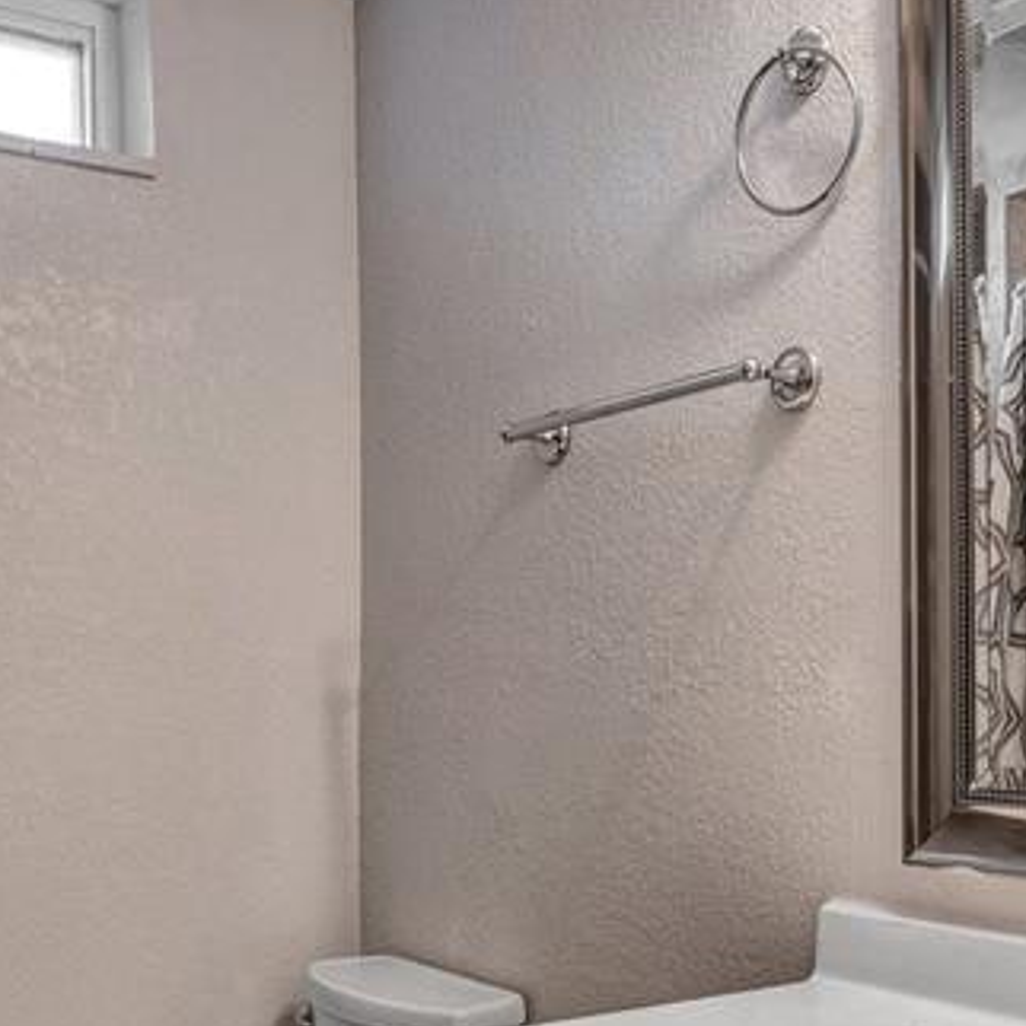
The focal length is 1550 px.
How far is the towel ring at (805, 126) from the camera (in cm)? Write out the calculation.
Opposite edges: (797, 28), (797, 223)
Physical size: about 19.6 cm
Size in pixels = 223 - 28 = 195 px
Distance from the camera = focal length * physical size / size in pixels = 1550 * 19.6 / 195 = 155.8 cm
